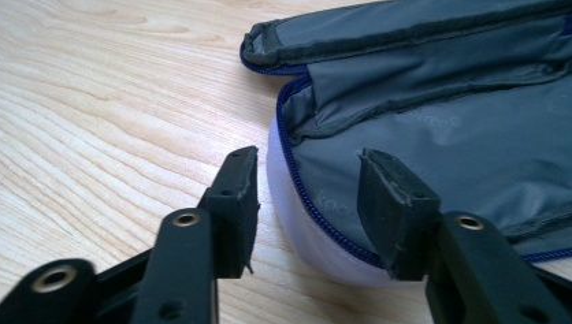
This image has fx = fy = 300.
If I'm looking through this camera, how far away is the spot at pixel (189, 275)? Approx. 5 cm.
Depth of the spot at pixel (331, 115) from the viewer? Approx. 18 cm.
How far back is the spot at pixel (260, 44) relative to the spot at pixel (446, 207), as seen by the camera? Approx. 7 cm.
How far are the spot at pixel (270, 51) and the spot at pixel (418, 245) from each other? Approx. 13 cm.
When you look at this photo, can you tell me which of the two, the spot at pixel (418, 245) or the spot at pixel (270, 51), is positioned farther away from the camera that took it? The spot at pixel (270, 51).
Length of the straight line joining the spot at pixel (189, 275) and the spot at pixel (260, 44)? Approx. 18 cm.
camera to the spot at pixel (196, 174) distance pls Approx. 17 cm.
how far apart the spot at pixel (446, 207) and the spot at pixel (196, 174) Approx. 13 cm.
